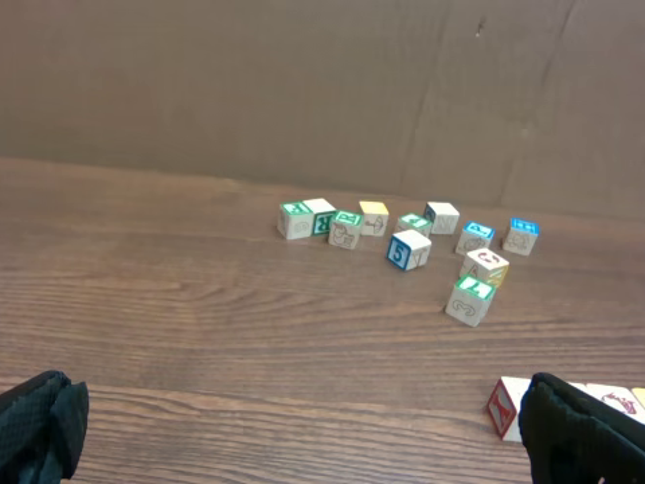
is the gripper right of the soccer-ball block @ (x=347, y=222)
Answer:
No
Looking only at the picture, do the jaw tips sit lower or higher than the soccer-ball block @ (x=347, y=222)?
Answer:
Lower
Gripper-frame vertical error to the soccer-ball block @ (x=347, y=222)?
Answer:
Down 11.5 cm
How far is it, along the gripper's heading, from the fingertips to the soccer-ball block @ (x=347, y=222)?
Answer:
36.2 cm
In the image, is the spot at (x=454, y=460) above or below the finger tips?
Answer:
Below
